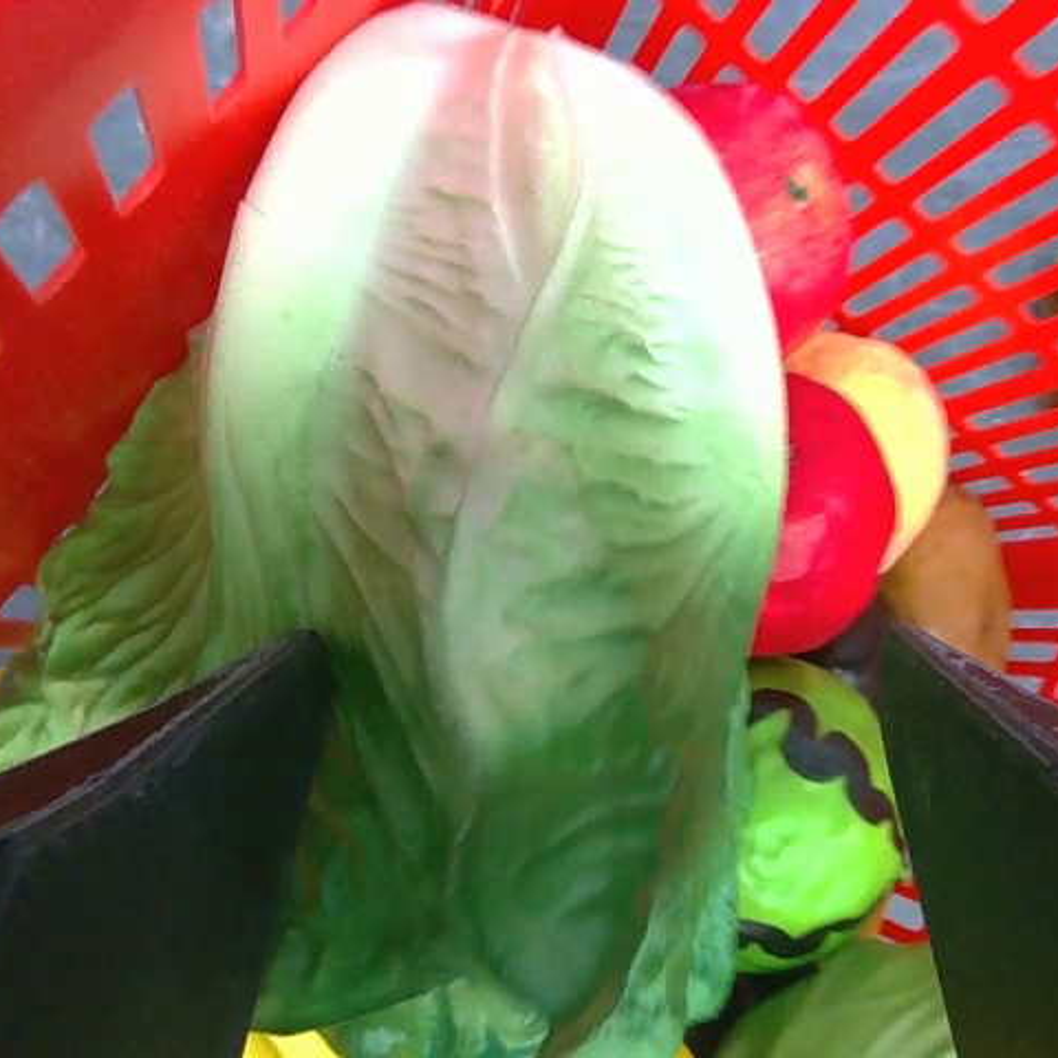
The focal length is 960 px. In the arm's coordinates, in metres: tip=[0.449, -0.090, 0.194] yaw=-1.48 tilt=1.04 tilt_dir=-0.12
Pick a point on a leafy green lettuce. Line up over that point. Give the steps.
Leafy green lettuce: pixel (499, 508)
Spot straight below the gripper: (597, 651)
Gap right in the image ≈ -0.019 m
Gap up in the image ≈ 0.019 m
Image right, in the arm's axes = (cos(yaw), sin(yaw)) = (cos(-1.48), sin(-1.48)) = (0.091, -0.996)
Image up, in the arm's axes = (-sin(yaw), cos(yaw)) = (0.996, 0.091)
Move = gap right × image right + gap up × image up = -0.019 × (0.091, -0.996) + 0.019 × (0.996, 0.091) = (0.017, 0.021) m
Goal = tip + move = (0.449, -0.090) + (0.017, 0.021) = (0.466, -0.069) m
Distance to move = √(0.017² + 0.021²) = 0.027 m
Already lined up (within 0.02 m)? 0.027 ≥ 0.02, so no
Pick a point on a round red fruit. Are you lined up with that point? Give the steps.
Round red fruit: pixel (825, 519)
Spot straight below the gripper: (597, 651)
Gap right in the image ≈ 0.071 m
Gap up in the image ≈ 0.029 m
Image right, in the arm's axes = (cos(yaw), sin(yaw)) = (cos(-1.48), sin(-1.48)) = (0.091, -0.996)
Image up, in the arm's axes = (-sin(yaw), cos(yaw)) = (0.996, 0.091)
Move = gap right × image right + gap up × image up = 0.071 × (0.091, -0.996) + 0.029 × (0.996, 0.091) = (0.035, -0.068) m
Goal = tip + move = (0.449, -0.090) + (0.035, -0.068) = (0.484, -0.158) m
Distance to move = √(0.035² + (-0.068)²) = 0.076 m
Lined up (within 0.02 m)? 0.076 ≥ 0.02, so no
